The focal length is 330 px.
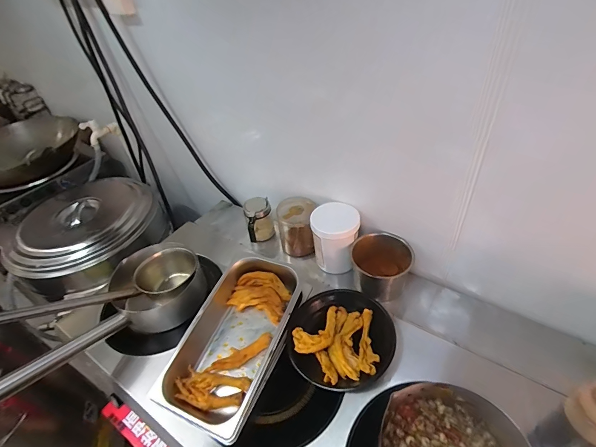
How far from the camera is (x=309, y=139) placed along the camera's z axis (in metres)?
1.45

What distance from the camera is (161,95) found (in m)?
1.05

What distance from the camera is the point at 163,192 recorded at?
1336mm

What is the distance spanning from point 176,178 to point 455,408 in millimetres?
1203

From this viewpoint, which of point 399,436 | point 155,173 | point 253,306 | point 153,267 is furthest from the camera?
point 155,173

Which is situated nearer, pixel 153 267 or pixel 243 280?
pixel 243 280

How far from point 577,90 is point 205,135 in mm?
1186

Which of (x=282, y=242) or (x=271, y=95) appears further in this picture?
(x=271, y=95)

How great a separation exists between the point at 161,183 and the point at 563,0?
4.497 feet

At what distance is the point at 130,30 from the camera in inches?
35.48

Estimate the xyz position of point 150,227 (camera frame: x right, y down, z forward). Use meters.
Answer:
(-0.466, 0.011, 1.044)

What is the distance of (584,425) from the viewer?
0.44 metres

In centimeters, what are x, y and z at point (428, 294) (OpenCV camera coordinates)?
(32.0, 17.6, 81.7)

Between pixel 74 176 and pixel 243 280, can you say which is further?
pixel 74 176

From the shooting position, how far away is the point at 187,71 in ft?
3.60

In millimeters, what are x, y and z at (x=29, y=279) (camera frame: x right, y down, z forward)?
(-766, 159, 945)

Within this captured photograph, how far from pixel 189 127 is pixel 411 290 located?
3.116 feet

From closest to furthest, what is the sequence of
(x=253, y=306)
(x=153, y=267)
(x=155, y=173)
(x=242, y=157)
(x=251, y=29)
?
(x=253, y=306)
(x=153, y=267)
(x=251, y=29)
(x=155, y=173)
(x=242, y=157)

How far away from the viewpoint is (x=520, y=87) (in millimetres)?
959

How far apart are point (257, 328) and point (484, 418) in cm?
42.6

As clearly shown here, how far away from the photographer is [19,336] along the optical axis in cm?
93.0

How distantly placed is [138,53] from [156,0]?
14.6 cm

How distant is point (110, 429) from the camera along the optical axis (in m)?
1.13
